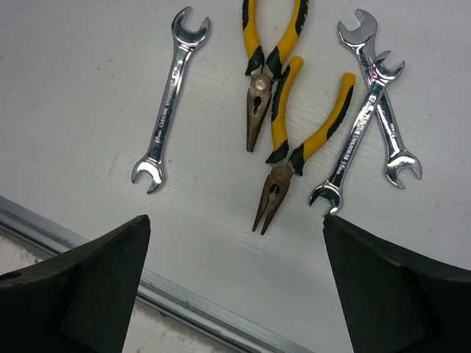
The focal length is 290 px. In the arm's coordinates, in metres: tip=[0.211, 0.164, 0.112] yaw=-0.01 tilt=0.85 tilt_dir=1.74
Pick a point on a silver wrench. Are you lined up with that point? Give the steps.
Silver wrench: at (331, 190)
Spot straight below the gripper: (262, 202)
Error right in the picture ≈ 0.062 m
Error up in the picture ≈ 0.011 m
Picture right, in the arm's axes = (cos(yaw), sin(yaw)) = (cos(-0.01), sin(-0.01)) = (1.000, -0.010)
Picture up, in the arm's axes = (-sin(yaw), cos(yaw)) = (0.010, 1.000)
Move = error right * picture right + error up * picture up = 0.062 * (1.000, -0.010) + 0.011 * (0.010, 1.000) = (0.062, 0.010) m
Target = tip + move = (0.211, 0.164) + (0.062, 0.010) = (0.273, 0.174) m
Distance to move = sqrt(0.062^2 + 0.010^2) = 0.063 m
Lined up (within 0.02 m)? 0.063 >= 0.02, so no
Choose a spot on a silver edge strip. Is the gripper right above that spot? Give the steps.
Silver edge strip: at (48, 237)
Spot straight below the gripper: (262, 202)
Error right in the picture ≈ -0.241 m
Error up in the picture ≈ -0.041 m
Picture right, in the arm's axes = (cos(yaw), sin(yaw)) = (cos(-0.01), sin(-0.01)) = (1.000, -0.010)
Picture up, in the arm's axes = (-sin(yaw), cos(yaw)) = (0.010, 1.000)
Move = error right * picture right + error up * picture up = -0.241 * (1.000, -0.010) + (-0.041) * (0.010, 1.000) = (-0.241, -0.039) m
Target = tip + move = (0.211, 0.164) + (-0.241, -0.039) = (-0.030, 0.125) m
Distance to move = sqrt((-0.241)^2 + (-0.039)^2) = 0.244 m
Lined up (within 0.02 m)? 0.244 >= 0.02, so no
